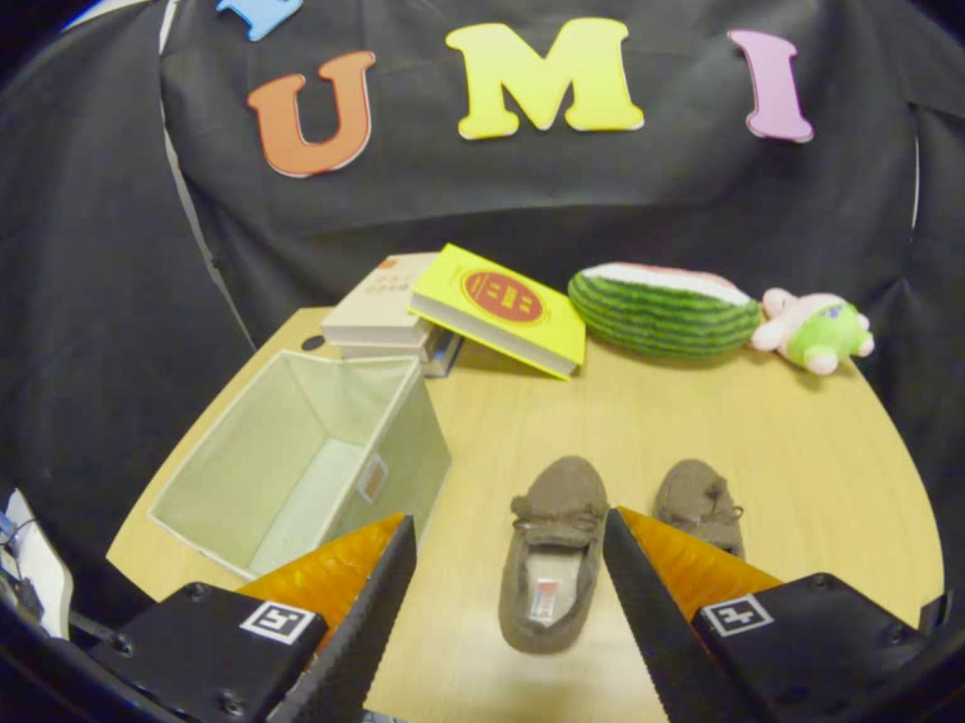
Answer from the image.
Toward the striped green plush, the storage box at pixel column 317, row 457 must move in the image in this vertical direction: up.
The yellow book lies, in relation to the striped green plush, on the left side of it in the image.
The storage box at pixel column 317, row 457, compared to the striped green plush, appears on the left side in the image.
The way the yellow book must go, vertically in the frame, to land at the storage box at pixel column 317, row 457 is down.
